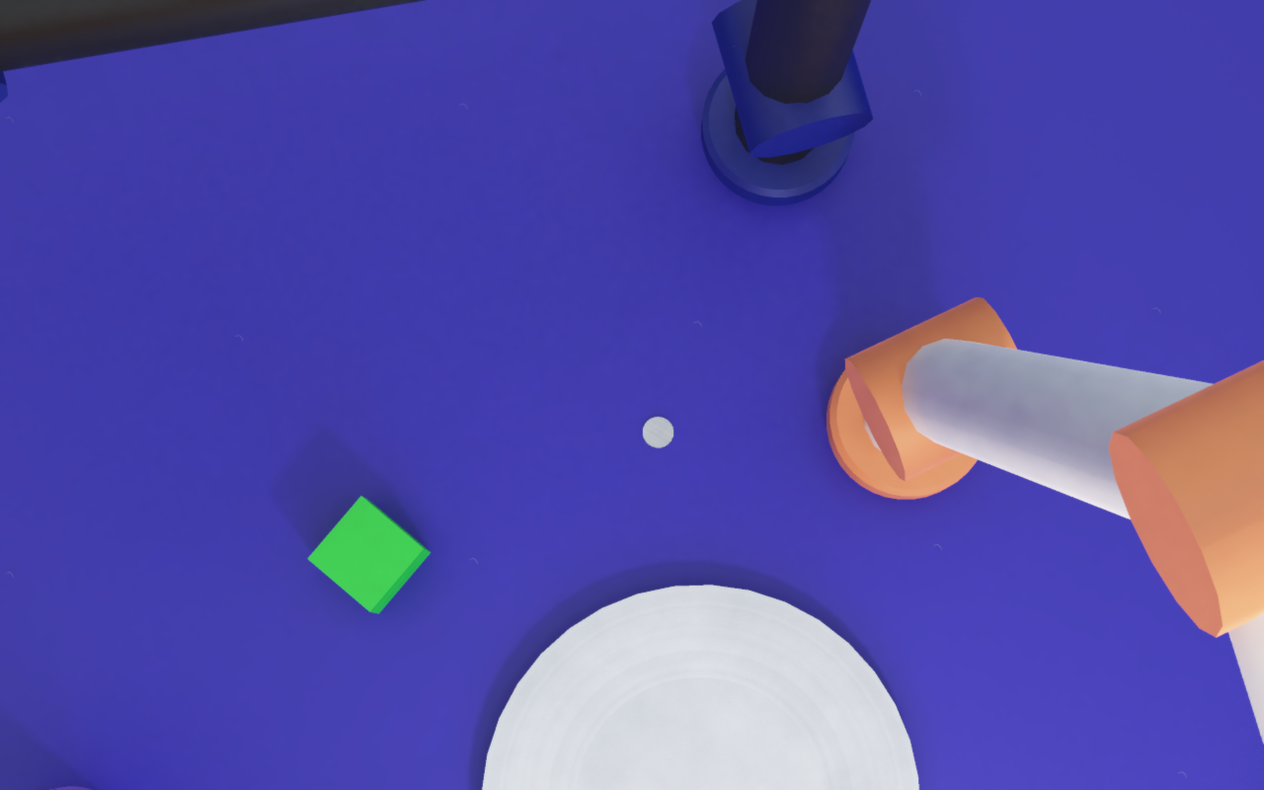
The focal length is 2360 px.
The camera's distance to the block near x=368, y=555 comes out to 1.43 m.
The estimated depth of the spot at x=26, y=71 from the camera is 1.52 m.
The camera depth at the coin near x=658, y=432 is 1.49 m.
